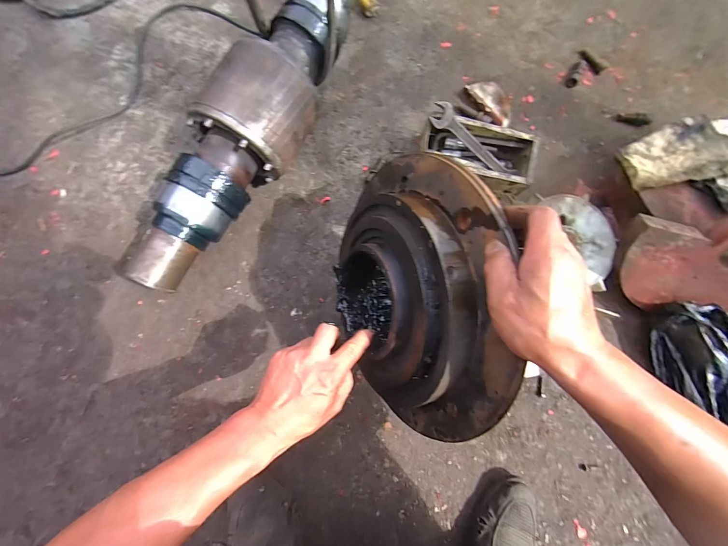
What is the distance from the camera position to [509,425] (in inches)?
23.07

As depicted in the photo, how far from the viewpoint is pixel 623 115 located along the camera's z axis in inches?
29.78

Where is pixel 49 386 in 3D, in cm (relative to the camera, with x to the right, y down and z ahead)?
(-50.2, 18.2, 51.9)

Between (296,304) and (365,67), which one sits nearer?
(296,304)

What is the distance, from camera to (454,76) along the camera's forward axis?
717 millimetres

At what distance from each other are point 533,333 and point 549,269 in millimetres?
47

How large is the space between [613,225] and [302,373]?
674 millimetres

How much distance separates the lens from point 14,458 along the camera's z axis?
498 millimetres

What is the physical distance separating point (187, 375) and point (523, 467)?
0.60 metres

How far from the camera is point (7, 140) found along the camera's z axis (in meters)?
0.58

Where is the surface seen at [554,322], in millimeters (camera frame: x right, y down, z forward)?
(135, 35, 230)

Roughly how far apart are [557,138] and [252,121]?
0.66 meters

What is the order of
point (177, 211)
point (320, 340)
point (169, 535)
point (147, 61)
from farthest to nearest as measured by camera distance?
1. point (147, 61)
2. point (177, 211)
3. point (320, 340)
4. point (169, 535)

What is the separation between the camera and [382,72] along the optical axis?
695mm

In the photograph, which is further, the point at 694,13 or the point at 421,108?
the point at 694,13

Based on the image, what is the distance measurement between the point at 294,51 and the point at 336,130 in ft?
0.51

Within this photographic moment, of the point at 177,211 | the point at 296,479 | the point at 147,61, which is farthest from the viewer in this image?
the point at 147,61

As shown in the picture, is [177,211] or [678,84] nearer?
[177,211]

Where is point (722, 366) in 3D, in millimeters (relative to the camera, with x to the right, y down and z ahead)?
(616, 160, 557)

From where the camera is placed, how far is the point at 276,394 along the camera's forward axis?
0.35 m

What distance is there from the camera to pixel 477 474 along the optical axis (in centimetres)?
56.7

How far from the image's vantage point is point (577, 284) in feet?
0.77

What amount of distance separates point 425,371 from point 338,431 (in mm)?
285
